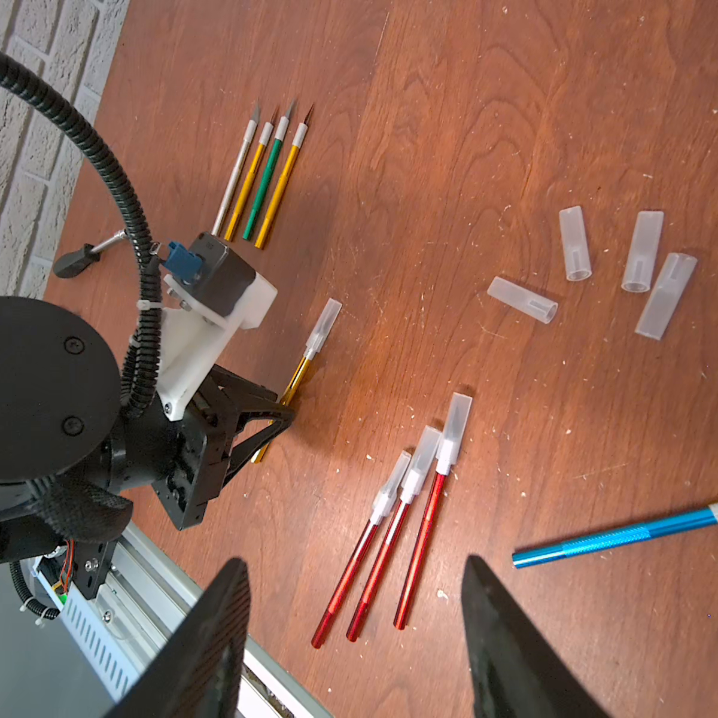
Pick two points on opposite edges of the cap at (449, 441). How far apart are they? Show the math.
Physical size ≈ 4.7 cm
Opposite edges: (441, 473), (463, 394)
Apparent size = √((463 − 441)² + (473 − 394)²) = 82 px
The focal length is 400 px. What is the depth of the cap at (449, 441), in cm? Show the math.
Distance from the camera = focal length × physical size / apparent size = 400 × 4.7 / 82 = 22.9 cm
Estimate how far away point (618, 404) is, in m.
0.211
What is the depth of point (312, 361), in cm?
31.8
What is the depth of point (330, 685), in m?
0.269
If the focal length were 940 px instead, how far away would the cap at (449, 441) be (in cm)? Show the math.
Distance from the camera = focal length × physical size / apparent size = 940 × 4.7 / 82 = 53.9 cm
